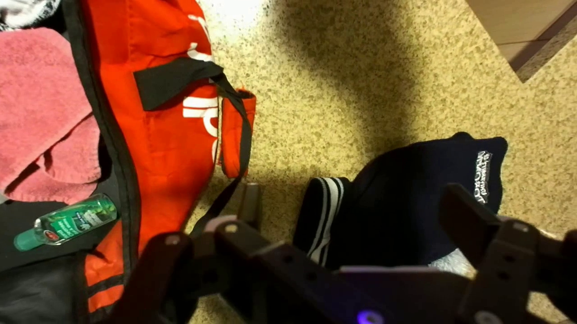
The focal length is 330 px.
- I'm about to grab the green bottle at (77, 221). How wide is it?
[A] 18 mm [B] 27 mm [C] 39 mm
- [C]
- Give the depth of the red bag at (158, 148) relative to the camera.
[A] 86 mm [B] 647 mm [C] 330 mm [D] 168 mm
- [C]
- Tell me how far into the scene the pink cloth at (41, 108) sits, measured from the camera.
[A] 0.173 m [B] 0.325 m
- [B]
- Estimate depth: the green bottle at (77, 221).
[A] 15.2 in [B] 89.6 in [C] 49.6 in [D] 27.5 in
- [A]
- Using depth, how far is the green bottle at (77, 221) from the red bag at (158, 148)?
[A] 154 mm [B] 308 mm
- [A]
